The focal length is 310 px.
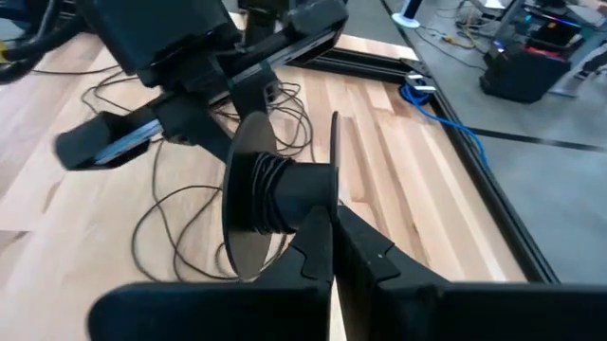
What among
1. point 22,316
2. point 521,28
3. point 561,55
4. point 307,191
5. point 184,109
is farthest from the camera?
point 521,28

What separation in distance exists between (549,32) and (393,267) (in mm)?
3445

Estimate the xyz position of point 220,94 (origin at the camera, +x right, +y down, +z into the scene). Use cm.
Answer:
(-4.8, -4.3, 18.0)

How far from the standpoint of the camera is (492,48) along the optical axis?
293.6 centimetres

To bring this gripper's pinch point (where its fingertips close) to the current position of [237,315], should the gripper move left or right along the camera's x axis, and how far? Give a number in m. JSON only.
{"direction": "left", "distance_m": 0.018}

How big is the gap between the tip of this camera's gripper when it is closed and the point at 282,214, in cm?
2.3

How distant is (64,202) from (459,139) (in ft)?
1.976

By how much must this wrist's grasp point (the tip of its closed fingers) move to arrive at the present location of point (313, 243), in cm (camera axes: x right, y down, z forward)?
(-0.8, 0.0, -3.6)

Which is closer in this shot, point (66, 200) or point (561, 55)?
point (66, 200)

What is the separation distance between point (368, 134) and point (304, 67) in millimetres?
203

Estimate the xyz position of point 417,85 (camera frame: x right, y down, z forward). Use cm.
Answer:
(23.5, -16.7, 62.0)

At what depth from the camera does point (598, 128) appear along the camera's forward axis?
8.516ft

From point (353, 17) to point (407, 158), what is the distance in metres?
2.868

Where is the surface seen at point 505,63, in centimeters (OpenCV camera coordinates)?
(160.4, -82.3, 239.9)

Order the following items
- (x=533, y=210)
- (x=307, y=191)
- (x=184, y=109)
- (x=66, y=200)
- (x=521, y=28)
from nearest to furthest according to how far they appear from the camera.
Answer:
(x=307, y=191)
(x=184, y=109)
(x=66, y=200)
(x=533, y=210)
(x=521, y=28)

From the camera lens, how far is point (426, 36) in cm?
306.8

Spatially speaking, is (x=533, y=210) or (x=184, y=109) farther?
(x=533, y=210)

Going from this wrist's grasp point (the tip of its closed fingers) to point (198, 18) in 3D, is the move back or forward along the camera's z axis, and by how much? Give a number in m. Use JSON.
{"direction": "forward", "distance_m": 0.024}

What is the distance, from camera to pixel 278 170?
0.412ft

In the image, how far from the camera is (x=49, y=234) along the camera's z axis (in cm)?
30.7

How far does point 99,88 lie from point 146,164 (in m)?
0.171

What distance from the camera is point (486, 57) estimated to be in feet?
9.724

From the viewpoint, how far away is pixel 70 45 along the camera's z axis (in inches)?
19.90

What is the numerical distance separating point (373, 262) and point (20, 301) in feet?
1.128

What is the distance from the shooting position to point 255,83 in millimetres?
179

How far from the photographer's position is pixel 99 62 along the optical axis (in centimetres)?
49.5

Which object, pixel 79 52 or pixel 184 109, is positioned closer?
pixel 184 109
